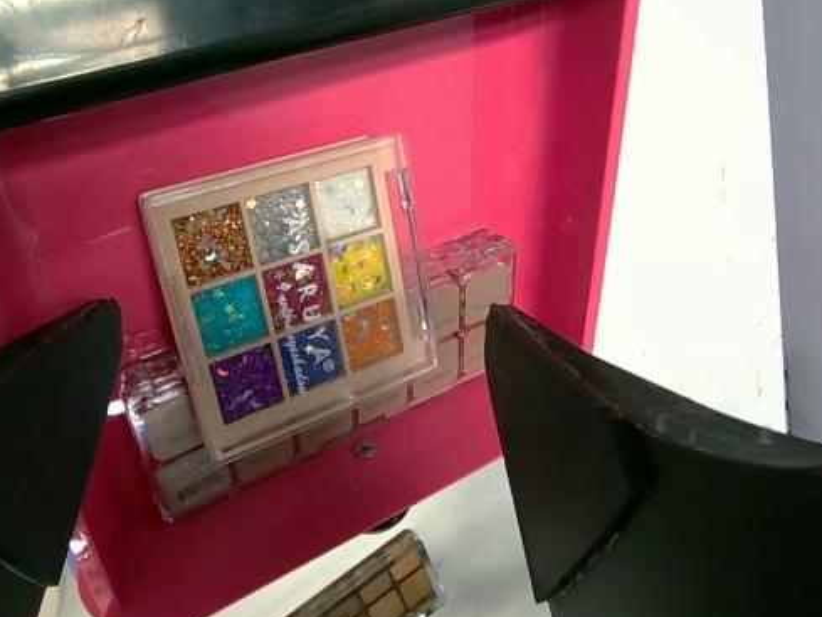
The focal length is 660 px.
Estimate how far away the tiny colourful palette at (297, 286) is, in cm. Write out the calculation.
Actual size ≈ 7.2 cm
Opposite edges: (267, 164), (330, 414)
Size in the image = √((330 − 267)² + (414 − 164)²) = 258 px
Distance = focal length × actual size / size in the image = 660 × 7.2 / 258 = 18.4 cm
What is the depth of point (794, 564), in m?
0.055
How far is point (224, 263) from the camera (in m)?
0.165
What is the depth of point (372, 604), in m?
0.364
